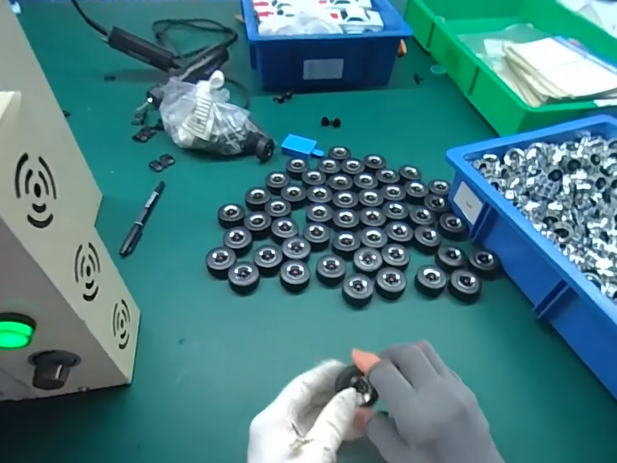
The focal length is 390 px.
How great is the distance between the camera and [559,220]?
495 millimetres

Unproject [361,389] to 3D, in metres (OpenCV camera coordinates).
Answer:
(0.048, 0.142, 0.348)

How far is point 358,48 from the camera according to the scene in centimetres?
74.6

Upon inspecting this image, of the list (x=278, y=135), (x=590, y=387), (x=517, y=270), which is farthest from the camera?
(x=278, y=135)

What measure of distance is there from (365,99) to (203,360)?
59.5cm

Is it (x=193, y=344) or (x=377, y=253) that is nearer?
(x=193, y=344)

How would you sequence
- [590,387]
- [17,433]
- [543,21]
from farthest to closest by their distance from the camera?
[543,21]
[590,387]
[17,433]

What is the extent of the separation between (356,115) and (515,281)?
425mm

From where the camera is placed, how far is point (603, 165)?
532mm

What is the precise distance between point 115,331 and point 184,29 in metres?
0.801

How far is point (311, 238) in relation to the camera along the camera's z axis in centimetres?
52.3

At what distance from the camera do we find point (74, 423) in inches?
14.67

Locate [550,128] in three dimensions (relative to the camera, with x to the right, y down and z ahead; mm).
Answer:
(354, -150, 570)

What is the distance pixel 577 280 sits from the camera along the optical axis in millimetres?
393

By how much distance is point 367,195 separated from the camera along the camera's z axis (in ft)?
1.888

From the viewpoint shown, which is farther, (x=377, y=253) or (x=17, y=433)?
(x=377, y=253)

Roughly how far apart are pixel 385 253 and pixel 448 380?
221mm

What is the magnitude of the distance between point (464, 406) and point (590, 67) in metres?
0.712

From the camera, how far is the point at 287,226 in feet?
1.745

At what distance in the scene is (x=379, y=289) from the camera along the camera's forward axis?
48.1 centimetres

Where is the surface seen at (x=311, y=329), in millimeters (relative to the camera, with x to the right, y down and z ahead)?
(3, 116, 462)

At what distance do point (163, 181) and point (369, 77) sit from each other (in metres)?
0.461

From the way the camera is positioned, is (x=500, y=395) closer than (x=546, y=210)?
Yes
